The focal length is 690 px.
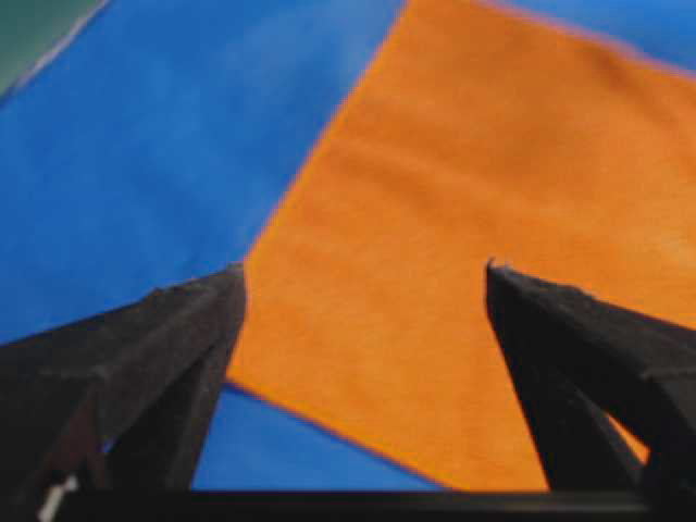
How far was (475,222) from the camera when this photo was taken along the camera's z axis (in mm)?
333

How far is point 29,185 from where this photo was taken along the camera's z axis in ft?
1.045

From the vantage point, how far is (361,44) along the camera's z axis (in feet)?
1.278

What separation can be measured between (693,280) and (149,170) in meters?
0.263

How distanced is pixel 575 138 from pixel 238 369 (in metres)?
0.217

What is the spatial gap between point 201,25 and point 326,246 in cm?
15.6

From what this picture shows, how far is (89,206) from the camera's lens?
0.316m

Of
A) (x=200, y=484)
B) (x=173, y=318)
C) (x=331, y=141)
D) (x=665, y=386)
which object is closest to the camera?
(x=665, y=386)

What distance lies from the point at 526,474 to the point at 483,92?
20.6 centimetres

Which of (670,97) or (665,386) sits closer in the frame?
(665,386)

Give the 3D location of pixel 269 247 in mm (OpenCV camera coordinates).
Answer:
(-30, -4, 314)

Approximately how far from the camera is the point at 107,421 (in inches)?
3.18

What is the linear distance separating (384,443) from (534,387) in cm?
15.2

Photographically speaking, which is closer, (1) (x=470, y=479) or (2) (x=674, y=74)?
(1) (x=470, y=479)

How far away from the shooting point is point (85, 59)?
0.362 metres

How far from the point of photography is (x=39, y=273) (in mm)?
295

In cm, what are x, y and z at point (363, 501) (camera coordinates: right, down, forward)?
(0.3, 2.5, 7.0)

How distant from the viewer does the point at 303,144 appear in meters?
0.348

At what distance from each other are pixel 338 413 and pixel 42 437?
0.708 ft

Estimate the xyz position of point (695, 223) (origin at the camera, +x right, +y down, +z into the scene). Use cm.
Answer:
(18.0, -1.7, 34.5)

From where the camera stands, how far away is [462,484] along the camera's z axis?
26.9 cm

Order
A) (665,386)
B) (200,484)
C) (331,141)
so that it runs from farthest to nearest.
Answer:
(331,141), (200,484), (665,386)
